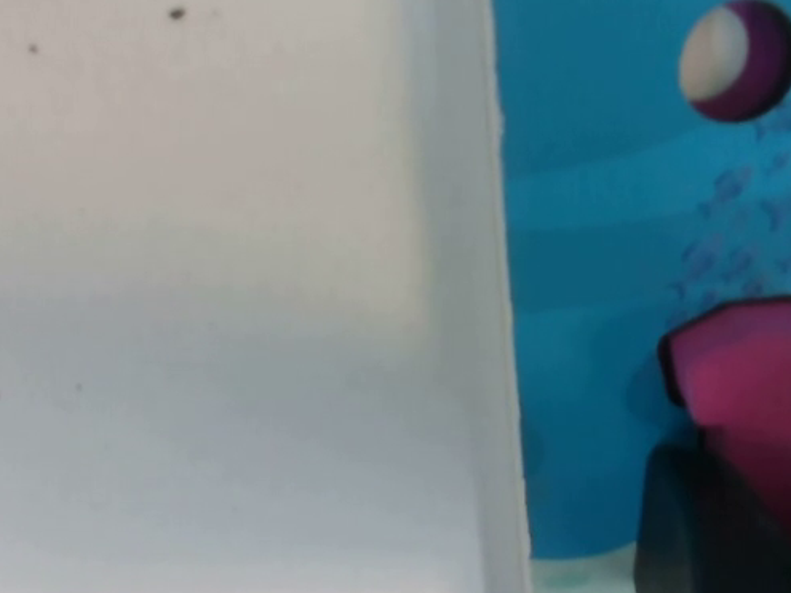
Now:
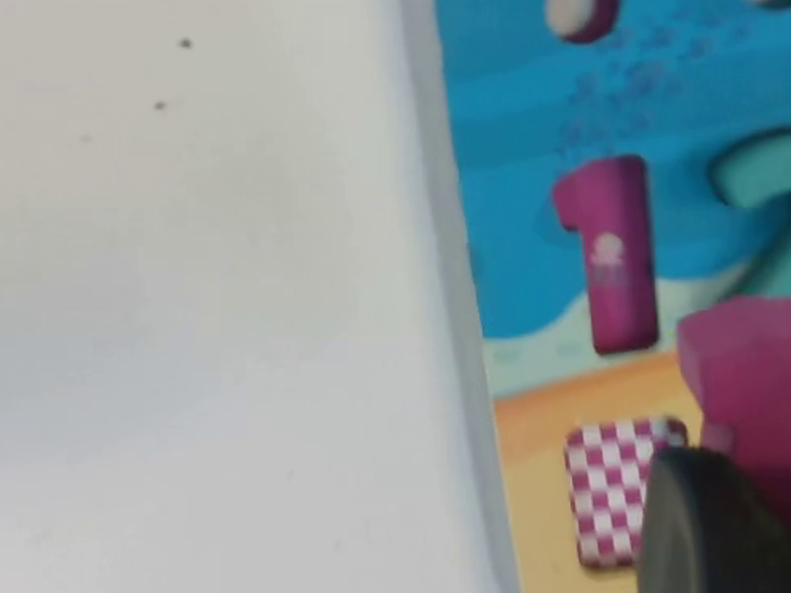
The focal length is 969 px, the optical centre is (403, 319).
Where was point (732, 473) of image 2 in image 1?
on the gripper
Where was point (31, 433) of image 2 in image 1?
out of view
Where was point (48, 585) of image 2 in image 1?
out of view
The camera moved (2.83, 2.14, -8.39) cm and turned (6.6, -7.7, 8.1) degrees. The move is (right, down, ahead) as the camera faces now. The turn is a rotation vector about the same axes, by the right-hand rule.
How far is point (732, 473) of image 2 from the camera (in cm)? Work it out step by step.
Same point in image 1: it moves with the camera, so can't triangulate
Depth ≈ 10.5 cm
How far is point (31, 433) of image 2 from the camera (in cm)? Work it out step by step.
Same point in image 1: out of view, so can't triangulate
Depth ≈ 21.7 cm
